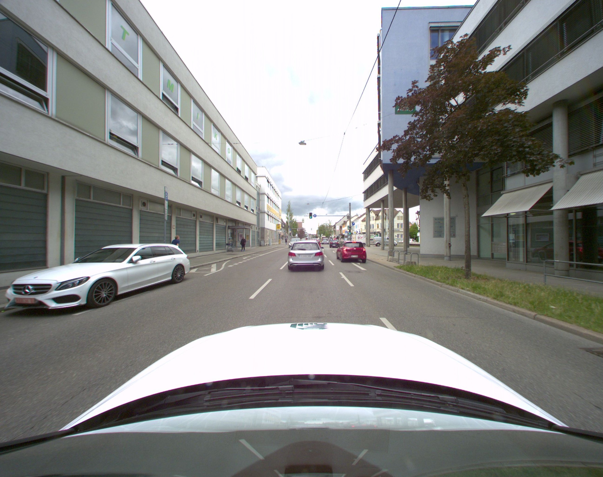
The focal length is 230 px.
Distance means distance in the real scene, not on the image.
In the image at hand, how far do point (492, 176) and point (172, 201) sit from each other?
22.3 meters

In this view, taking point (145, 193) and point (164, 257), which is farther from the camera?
point (145, 193)

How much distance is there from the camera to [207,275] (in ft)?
32.3

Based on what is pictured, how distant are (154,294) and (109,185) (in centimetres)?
669

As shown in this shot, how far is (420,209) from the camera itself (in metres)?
19.8

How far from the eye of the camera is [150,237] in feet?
44.3

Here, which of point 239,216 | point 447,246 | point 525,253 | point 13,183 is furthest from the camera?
point 239,216

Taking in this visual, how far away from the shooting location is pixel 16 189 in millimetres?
7326

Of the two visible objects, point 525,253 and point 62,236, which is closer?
point 62,236

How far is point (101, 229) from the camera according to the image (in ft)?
33.8

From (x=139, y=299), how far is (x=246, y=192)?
26.2 meters

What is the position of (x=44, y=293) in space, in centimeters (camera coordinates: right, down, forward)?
(-550, 116, 475)

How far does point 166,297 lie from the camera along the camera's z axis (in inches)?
246

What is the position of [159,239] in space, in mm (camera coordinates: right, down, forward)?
(-9249, 165, 14293)

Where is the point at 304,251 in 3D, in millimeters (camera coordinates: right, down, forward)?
(-57, 664, 10389)

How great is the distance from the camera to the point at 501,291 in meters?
6.11

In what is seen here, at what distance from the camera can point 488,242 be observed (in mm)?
17976

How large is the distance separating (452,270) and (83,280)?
12460 millimetres

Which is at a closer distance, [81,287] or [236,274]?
[81,287]

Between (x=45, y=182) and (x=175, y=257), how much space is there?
5.34 m

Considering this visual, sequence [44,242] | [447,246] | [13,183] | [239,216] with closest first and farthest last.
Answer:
1. [13,183]
2. [44,242]
3. [447,246]
4. [239,216]

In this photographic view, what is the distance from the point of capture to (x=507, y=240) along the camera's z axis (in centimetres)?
1223

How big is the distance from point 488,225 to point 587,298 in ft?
50.1
